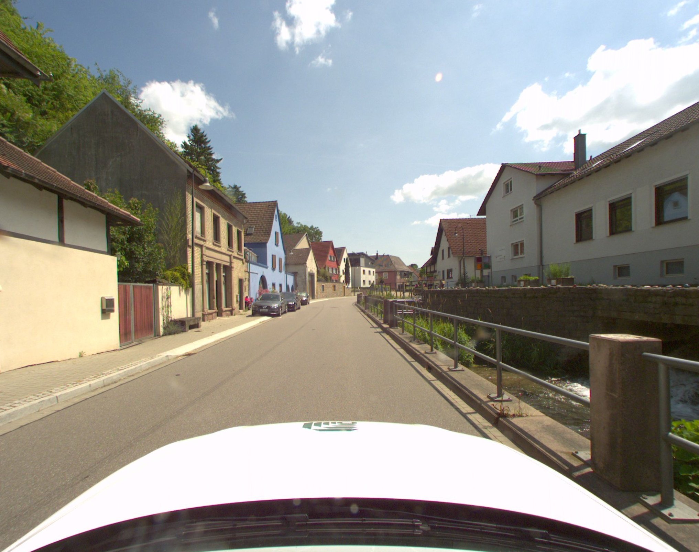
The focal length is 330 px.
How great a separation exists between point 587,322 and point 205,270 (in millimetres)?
15710

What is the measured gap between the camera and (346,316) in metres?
20.9

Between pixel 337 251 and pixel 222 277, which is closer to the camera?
pixel 222 277

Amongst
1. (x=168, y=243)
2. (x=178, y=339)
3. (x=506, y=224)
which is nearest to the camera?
(x=178, y=339)

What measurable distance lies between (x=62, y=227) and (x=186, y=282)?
7207mm

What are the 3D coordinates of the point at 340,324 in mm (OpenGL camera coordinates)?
(-510, -2344, -16014)

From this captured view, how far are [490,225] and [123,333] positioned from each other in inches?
1200

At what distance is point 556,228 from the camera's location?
22.9 m

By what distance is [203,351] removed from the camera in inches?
343

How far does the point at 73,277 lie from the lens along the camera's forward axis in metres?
7.39

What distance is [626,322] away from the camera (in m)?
8.50

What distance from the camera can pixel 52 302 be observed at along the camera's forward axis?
6.70 m

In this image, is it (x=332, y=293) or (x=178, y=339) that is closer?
(x=178, y=339)

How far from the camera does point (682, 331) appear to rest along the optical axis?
333 inches

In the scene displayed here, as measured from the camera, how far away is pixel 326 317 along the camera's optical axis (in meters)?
20.5

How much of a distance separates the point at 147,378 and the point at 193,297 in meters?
9.33

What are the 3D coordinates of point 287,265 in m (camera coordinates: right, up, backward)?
(-9.67, 1.53, -50.19)

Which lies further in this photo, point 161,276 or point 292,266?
point 292,266

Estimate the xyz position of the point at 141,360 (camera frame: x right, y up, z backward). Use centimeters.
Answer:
(-471, -189, -707)

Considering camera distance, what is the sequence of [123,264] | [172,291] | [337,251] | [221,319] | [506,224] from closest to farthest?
[123,264] → [172,291] → [221,319] → [506,224] → [337,251]

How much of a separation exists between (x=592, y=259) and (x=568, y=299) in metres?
13.3

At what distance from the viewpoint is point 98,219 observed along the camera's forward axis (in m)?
8.72

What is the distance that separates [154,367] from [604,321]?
10.7 metres
